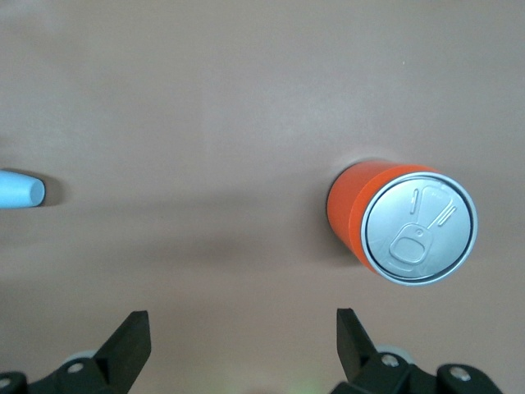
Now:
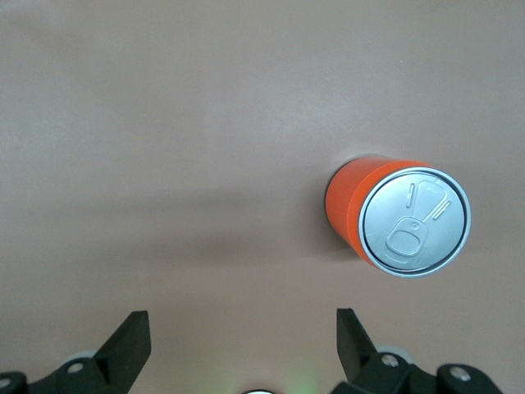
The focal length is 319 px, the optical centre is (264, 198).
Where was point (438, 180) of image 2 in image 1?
[443, 186]
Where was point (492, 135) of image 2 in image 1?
[498, 137]
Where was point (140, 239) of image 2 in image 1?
[139, 246]
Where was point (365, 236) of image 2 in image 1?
[368, 244]
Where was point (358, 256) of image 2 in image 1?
[360, 263]
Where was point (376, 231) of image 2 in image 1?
[380, 238]
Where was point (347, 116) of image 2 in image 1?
[348, 120]
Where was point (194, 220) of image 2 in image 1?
[194, 226]
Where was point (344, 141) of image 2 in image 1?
[345, 145]
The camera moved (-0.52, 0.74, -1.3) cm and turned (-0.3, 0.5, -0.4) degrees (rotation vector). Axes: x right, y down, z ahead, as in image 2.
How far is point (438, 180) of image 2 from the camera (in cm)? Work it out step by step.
Same point in image 1: (443, 186)
Lens distortion: small
With the camera's turn undone = (443, 186) rotated by (0.3, -0.5, 0.4) degrees = (439, 186)
Parallax in y = 186 - 180 = 6 px, too small to triangulate
Estimated depth ~ 45.1 cm
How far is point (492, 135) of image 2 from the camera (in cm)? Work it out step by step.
Same point in image 1: (498, 137)
Lens distortion: small
With the camera's turn undone = (498, 137) rotated by (0.3, -0.5, 0.4) degrees = (494, 137)
Parallax in x = 494 - 492 = 2 px, too small to triangulate
Estimated depth ~ 63.4 cm
